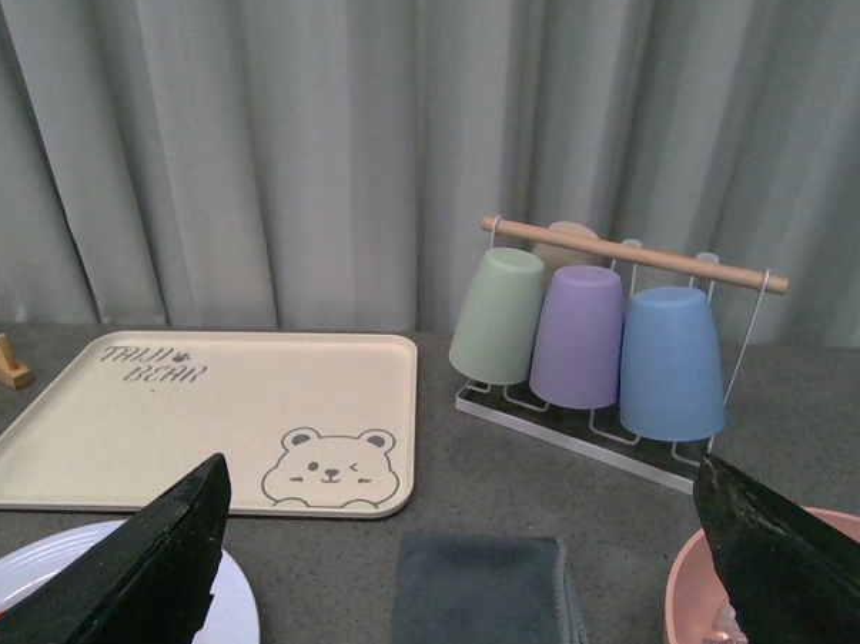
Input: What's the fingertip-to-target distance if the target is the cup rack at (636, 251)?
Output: 44.4 centimeters
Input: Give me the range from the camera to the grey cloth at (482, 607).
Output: 37.8 centimeters
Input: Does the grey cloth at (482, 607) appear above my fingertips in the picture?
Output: no
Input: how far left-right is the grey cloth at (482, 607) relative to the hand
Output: 4.4 centimeters to the right
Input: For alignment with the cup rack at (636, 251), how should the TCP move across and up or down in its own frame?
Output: 19.0 centimeters to the right and 10.7 centimeters down
